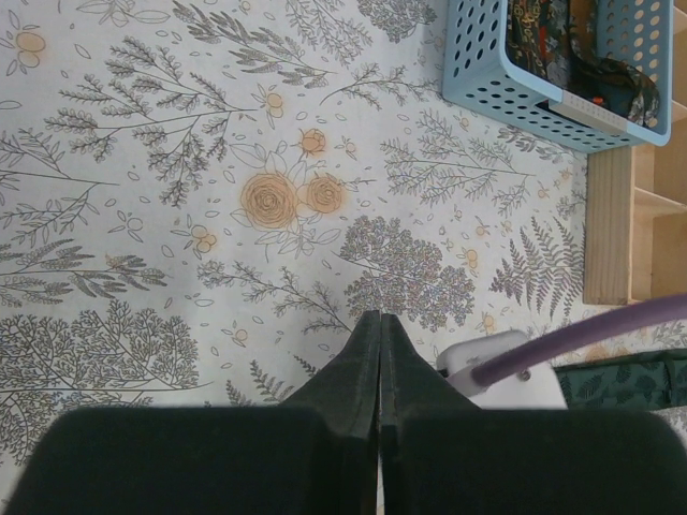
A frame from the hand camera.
point (243,173) range from camera: 31.9 cm.
point (128,217) camera range: 29.0 cm.
viewer distance to point (458,187): 39.2 cm.
deeper object, point (366,37) vs point (16,70): Point (366,37).
point (231,231) camera depth: 31.4 cm.
point (327,73) range from camera: 35.0 cm.
